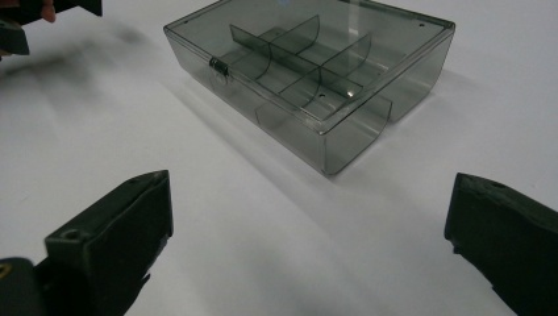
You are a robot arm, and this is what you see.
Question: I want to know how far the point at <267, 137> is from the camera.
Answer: 207 millimeters

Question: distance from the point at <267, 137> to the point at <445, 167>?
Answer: 115 millimeters

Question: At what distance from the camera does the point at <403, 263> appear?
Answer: 138 millimeters

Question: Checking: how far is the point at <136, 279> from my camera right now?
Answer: 68 millimeters

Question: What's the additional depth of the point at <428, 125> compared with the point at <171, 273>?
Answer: 39 millimeters

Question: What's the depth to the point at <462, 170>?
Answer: 166 millimeters

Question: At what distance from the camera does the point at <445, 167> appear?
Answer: 168 millimeters

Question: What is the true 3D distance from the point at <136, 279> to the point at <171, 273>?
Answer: 93 millimeters

